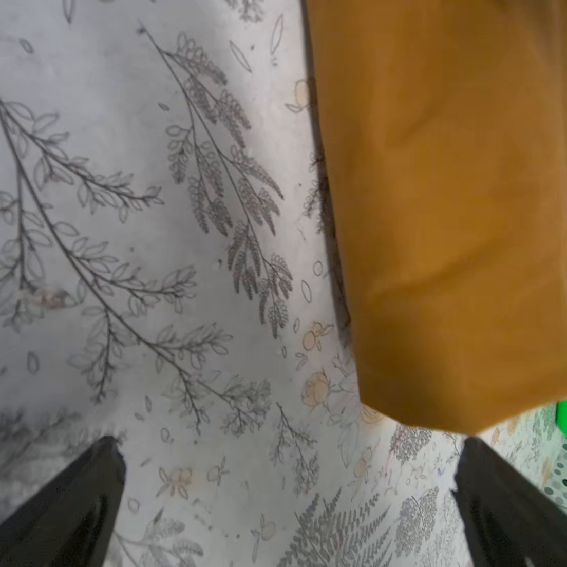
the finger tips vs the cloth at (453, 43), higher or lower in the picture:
Lower
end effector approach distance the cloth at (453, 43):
8.0 cm
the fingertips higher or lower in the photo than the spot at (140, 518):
Higher
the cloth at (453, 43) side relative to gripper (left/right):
Right
